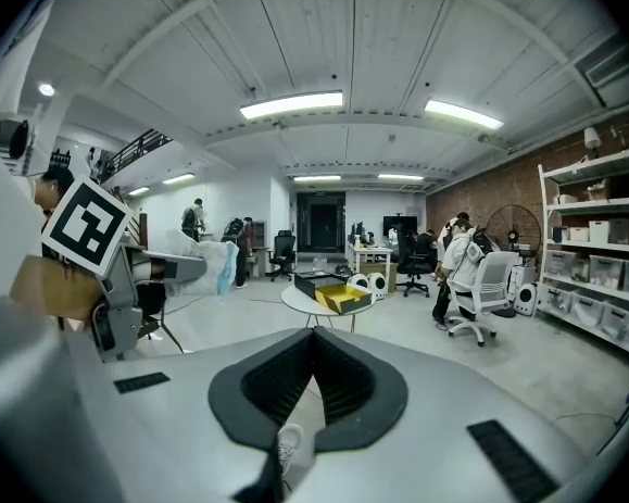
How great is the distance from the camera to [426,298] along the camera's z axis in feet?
7.44

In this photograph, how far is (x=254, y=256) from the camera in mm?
3235

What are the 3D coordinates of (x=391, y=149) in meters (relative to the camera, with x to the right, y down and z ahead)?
(1.647, -2.168, 2.963)

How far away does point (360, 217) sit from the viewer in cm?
490.2

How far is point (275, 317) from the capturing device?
186.4 cm

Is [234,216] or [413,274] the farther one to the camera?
[234,216]

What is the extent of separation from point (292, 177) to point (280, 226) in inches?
61.03

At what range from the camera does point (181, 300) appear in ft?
6.82

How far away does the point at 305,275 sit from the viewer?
0.94 meters

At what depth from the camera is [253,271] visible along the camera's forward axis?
3.38 metres

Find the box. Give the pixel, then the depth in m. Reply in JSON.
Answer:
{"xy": [336, 289], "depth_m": 0.829}

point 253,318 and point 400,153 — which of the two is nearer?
point 253,318

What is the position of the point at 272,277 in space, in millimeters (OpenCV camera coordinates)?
(-909, 564, 3460)

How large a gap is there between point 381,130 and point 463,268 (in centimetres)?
254.2

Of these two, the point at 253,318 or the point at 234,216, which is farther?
the point at 234,216

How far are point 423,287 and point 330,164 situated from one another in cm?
350.5

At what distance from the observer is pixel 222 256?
22.8 centimetres

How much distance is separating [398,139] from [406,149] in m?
0.49
